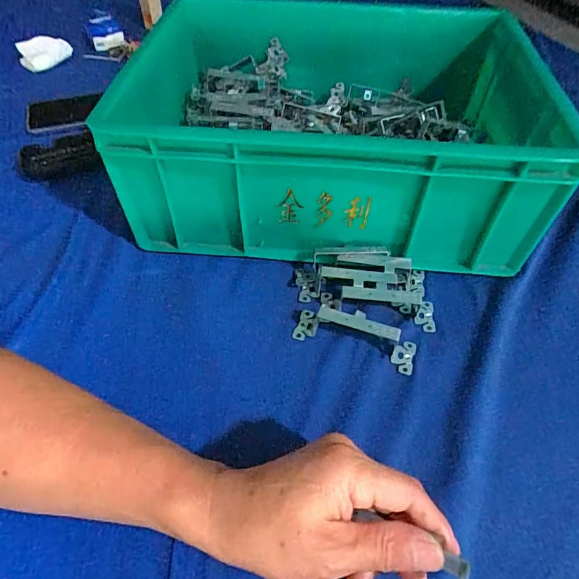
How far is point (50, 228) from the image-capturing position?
479 millimetres

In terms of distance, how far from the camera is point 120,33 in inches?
26.53

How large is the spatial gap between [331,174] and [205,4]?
31.6 centimetres

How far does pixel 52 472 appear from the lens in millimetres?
271

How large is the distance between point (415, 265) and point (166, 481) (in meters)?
0.295

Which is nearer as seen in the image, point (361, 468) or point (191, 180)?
point (361, 468)

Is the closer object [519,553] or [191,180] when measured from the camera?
[519,553]

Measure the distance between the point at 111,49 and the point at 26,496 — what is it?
2.255ft

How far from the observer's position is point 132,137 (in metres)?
0.331

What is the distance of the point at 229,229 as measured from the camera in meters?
0.429

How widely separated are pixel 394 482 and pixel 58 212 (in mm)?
440

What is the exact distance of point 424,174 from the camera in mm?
343

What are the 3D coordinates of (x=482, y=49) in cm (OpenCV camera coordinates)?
(24.4, -30.4, 53.4)

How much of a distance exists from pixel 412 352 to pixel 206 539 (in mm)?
221

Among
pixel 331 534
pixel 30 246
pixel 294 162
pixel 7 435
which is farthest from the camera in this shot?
pixel 30 246

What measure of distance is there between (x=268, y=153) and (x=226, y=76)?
0.213 m

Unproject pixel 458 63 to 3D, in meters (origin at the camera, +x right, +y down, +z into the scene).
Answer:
(0.221, -0.296, 0.551)

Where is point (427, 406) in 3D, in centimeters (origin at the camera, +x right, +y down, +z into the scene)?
(11.1, 9.4, 35.2)

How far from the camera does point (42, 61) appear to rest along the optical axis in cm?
64.8

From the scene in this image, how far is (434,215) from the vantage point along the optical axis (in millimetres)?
384

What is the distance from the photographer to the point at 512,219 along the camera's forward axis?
37.9cm

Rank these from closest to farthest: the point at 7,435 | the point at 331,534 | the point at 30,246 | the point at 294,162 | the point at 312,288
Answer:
1. the point at 331,534
2. the point at 7,435
3. the point at 294,162
4. the point at 312,288
5. the point at 30,246
